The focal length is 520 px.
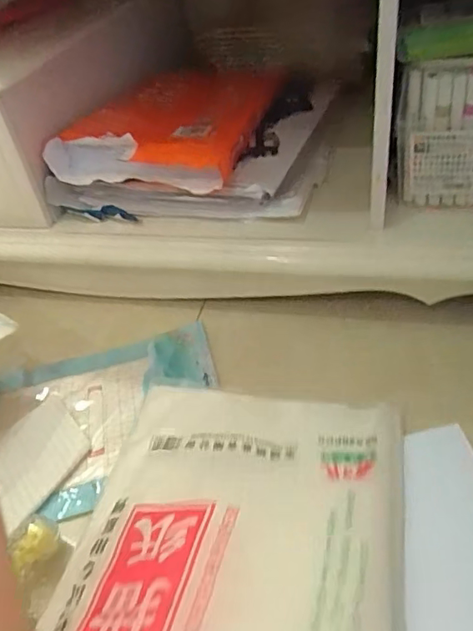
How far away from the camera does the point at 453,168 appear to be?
1.801 feet

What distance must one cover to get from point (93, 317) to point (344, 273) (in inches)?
13.87

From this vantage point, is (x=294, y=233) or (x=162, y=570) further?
(x=294, y=233)

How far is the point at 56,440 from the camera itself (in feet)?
1.828

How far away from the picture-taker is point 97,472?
525 mm

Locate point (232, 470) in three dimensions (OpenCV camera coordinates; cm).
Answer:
(-0.3, 13.6, 47.0)

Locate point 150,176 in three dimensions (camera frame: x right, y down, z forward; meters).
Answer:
(-0.101, -0.164, 0.611)

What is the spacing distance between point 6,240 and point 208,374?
1.074 feet

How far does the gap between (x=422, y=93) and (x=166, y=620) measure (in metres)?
0.513

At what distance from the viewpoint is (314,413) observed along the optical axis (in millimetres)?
525

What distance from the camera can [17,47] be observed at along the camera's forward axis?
2.100 ft

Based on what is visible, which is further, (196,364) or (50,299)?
(50,299)

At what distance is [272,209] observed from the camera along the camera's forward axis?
610mm

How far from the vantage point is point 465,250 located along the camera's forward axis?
53.7cm

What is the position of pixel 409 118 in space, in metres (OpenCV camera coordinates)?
(0.181, -0.206, 0.531)

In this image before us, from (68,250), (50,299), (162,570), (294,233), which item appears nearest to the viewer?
(162,570)

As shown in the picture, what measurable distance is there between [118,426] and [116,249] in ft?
0.714

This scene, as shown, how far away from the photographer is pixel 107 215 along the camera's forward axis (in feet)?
2.154

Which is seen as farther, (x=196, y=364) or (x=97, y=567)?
(x=196, y=364)

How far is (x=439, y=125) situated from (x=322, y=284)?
21.2 centimetres

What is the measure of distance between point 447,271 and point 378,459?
220mm

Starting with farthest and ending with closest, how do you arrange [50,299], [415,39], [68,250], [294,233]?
[50,299], [68,250], [294,233], [415,39]

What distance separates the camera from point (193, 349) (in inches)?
24.89
